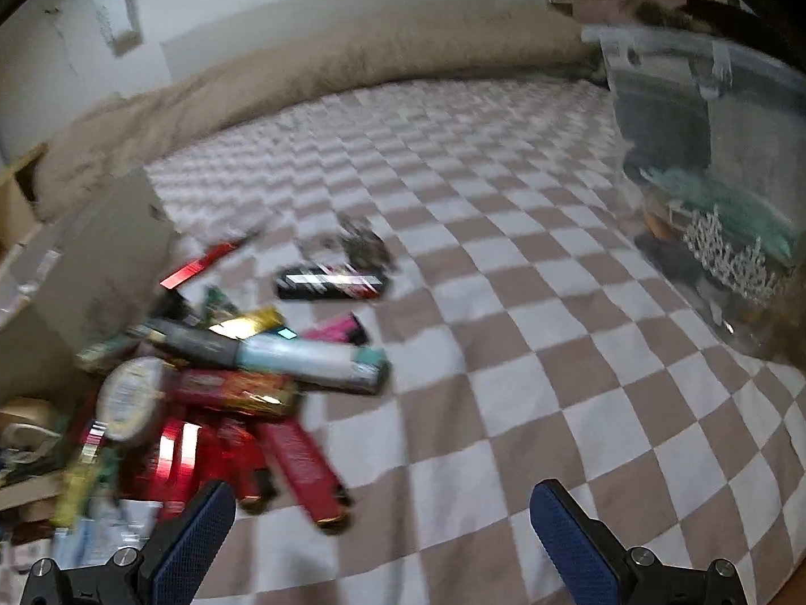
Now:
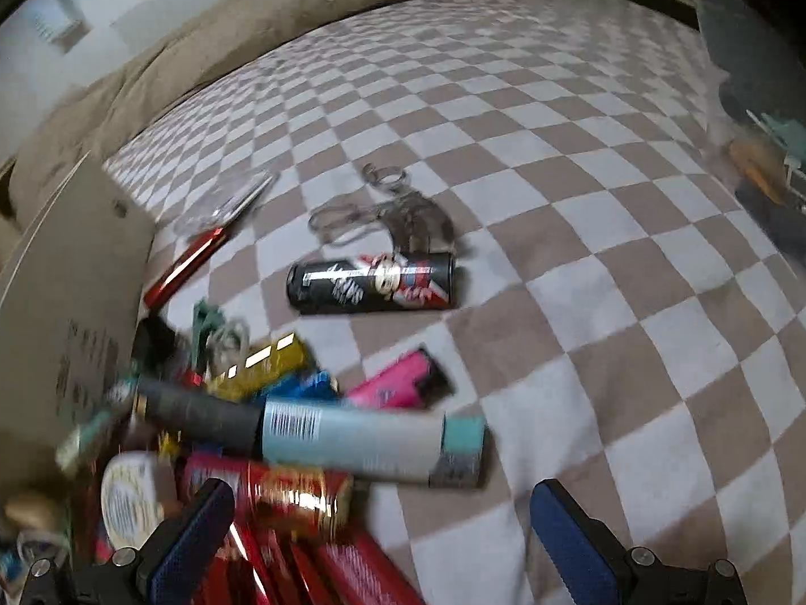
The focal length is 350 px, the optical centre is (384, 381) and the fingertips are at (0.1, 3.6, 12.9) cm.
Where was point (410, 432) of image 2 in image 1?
[335, 353]
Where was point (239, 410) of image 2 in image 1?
[225, 340]
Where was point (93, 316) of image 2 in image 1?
[121, 281]
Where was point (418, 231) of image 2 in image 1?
[365, 255]
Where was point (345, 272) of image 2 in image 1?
[315, 275]
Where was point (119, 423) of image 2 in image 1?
[134, 346]
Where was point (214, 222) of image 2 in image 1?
[227, 239]
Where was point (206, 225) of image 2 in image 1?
[221, 240]
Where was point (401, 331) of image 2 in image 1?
[344, 310]
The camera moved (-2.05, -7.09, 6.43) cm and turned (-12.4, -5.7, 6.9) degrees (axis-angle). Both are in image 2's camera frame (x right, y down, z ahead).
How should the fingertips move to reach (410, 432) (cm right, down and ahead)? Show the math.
Match in image 1: (335, 353)
Lens distortion: small
With the camera's turn undone = (335, 353) rotated by (12.4, 5.7, -6.9) degrees = (361, 279)
Shift in y = 279 − 432 = -153 px
Pixels from centre = 279 − 381 = -102 px
Depth = (focal length × move down − pixels from centre × move ahead) / shift = (350 × (-7.09) − (-102) × 6.43) / (-153) = (-2481.5 − (-655.86)) / (-153) = -1825.64 / (-153) = 11.9 cm
Right of the camera = (x − centre x) × depth / focal length = (410 − 384) × 11.9 / 350 = 0.9 cm
Down from the camera = (y − centre y) × depth / focal length = (432 − 381) × 11.9 / 350 = 1.7 cm
Offset = (right, down, depth) − fingertips = (0.9, 1.7, 11.9) − (0.1, 3.6, 12.9) = (0.8, -1.9, -1.0) cm
Between the fingers? no
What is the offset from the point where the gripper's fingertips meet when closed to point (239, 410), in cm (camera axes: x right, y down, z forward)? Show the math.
Match in image 1: (225, 340)
Lens distortion: small
With the camera's turn undone = (225, 340) rotated by (12.4, 5.7, -6.9) degrees = (251, 281)
Shift in y = 281 − 410 = -129 px
Pixels from centre = 281 − 381 = -100 px
Depth = (focal length × move down − pixels from centre × move ahead) / shift = (350 × (-7.09) − (-100) × 6.43) / (-129) = (-2481.5 − (-643)) / (-129) = -1838.5 / (-129) = 14.3 cm
Right of the camera ≈ -6.3 cm
Down from the camera ≈ 1.3 cm
Offset = (right, down, depth) − fingertips = (-6.3, 1.3, 14.3) − (0.1, 3.6, 12.9) = (-6.4, -2.3, 1.4) cm
Between the fingers? no
